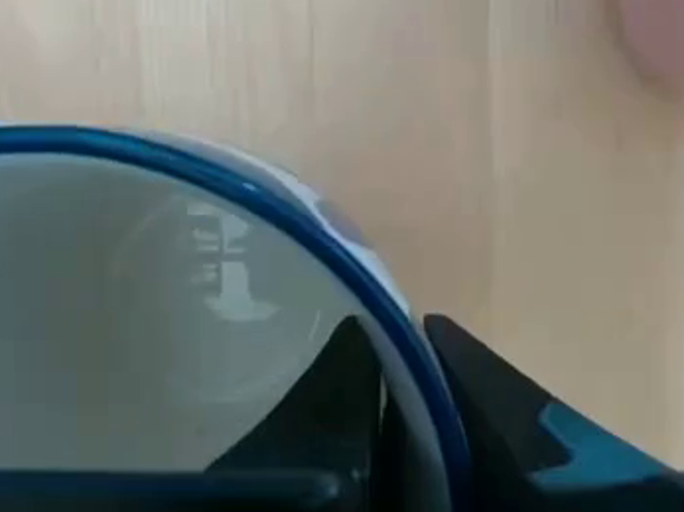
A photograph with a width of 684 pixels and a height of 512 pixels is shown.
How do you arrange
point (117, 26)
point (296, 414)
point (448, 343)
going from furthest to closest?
1. point (117, 26)
2. point (448, 343)
3. point (296, 414)

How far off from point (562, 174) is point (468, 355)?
10.4cm

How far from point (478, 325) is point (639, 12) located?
97mm

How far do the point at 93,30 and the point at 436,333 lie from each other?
0.439ft

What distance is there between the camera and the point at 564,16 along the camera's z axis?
6.78 inches

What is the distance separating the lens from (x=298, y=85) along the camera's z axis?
0.174m

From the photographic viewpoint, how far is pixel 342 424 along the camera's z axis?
69 millimetres

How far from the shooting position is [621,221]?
0.585ft

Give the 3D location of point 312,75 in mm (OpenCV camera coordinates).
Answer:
(-8, -50, 174)

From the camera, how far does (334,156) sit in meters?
0.176

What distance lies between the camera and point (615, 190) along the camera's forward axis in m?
0.177

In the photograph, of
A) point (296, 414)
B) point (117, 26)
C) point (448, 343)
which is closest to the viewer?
point (296, 414)

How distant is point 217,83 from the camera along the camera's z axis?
0.570 ft

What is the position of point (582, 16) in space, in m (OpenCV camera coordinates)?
(0.066, -0.066, 0.172)

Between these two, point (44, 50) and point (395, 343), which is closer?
point (395, 343)

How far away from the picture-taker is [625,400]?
0.602 feet

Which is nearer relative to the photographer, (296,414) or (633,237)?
(296,414)

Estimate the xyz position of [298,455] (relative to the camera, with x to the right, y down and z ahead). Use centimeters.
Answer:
(-0.4, 1.9, 6.2)

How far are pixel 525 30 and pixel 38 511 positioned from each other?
17.0cm

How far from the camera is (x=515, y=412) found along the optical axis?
0.072 meters

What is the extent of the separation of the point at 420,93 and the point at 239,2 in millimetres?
56

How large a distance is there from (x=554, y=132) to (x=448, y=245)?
1.68 inches

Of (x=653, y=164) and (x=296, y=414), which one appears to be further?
(x=653, y=164)
